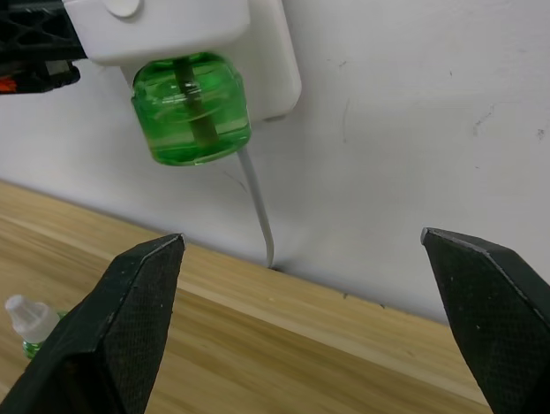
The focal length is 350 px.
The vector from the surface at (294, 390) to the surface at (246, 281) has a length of 4.5 inches.
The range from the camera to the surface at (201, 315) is 13.1 inches.
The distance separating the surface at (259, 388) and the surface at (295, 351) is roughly 1.7 inches.
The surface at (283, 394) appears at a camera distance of 10.8 inches.
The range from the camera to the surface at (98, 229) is 16.9 inches.
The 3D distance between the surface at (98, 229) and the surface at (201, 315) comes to 7.7 inches.
